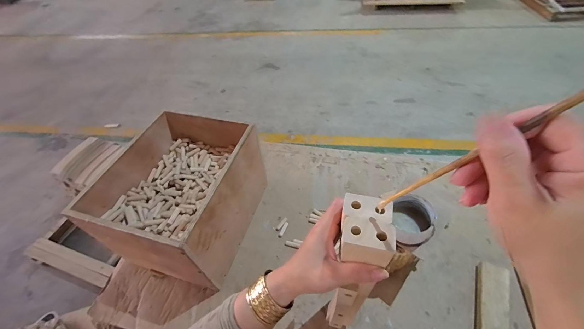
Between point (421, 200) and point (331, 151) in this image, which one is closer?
point (421, 200)

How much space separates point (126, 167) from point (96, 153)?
1373 millimetres

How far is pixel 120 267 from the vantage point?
2.233ft

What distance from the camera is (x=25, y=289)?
158.8cm

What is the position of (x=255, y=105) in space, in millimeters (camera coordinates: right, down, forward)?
(-353, -559, 2505)

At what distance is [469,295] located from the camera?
0.562m

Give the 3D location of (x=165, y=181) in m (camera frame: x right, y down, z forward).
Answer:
(-0.320, 0.043, 0.662)

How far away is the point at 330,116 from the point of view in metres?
2.280

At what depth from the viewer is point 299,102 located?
2.460m

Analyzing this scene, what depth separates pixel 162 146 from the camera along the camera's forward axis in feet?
2.286

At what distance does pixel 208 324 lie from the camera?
329 millimetres

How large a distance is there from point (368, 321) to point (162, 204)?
51.9cm

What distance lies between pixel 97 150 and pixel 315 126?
1546mm

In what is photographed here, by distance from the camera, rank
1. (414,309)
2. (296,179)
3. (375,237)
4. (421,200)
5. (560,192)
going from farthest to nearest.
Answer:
(296,179), (414,309), (421,200), (375,237), (560,192)

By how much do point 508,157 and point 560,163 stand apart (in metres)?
0.024

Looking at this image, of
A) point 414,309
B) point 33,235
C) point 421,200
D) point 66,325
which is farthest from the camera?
point 33,235

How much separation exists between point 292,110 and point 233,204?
6.198 ft

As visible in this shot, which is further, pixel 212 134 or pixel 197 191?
pixel 212 134

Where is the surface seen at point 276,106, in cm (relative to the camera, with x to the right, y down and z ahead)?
(-14.1, -54.5, 245.7)

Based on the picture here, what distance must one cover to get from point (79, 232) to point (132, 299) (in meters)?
1.563

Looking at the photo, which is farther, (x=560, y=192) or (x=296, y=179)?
(x=296, y=179)

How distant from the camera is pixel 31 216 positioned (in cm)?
182.9

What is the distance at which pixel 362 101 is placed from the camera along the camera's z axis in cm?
244.3
